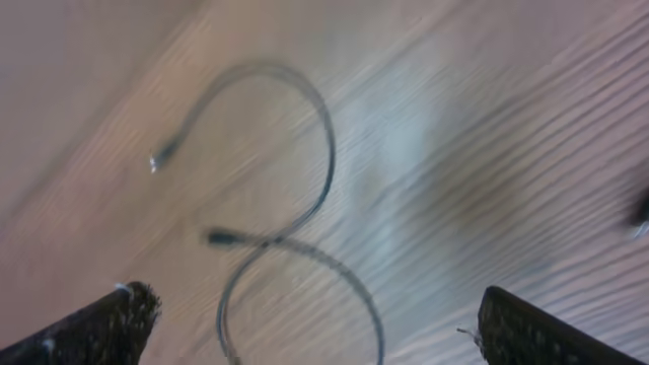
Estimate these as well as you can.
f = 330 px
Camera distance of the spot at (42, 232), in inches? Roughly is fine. 16
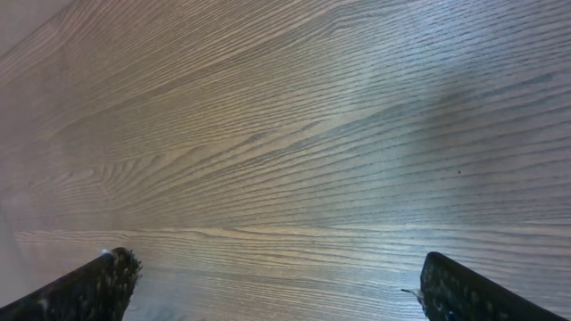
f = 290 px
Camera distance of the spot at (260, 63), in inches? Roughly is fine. 13
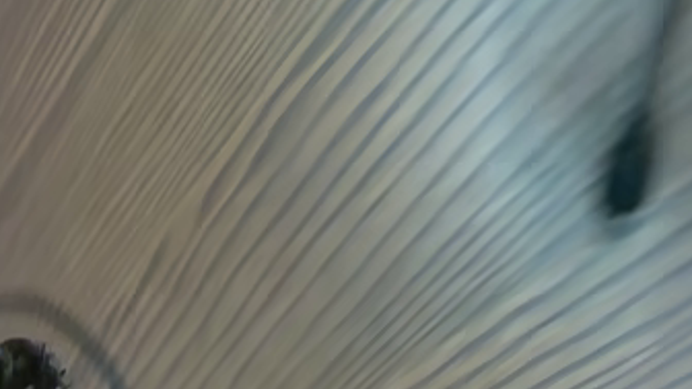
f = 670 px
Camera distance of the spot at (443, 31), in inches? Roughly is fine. 9
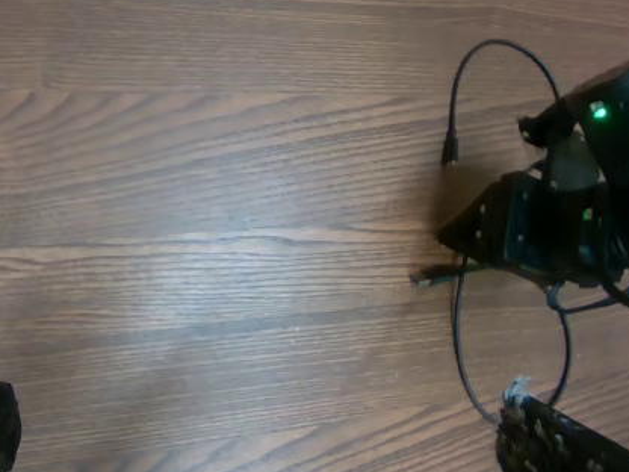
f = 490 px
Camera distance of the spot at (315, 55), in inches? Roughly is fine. 18
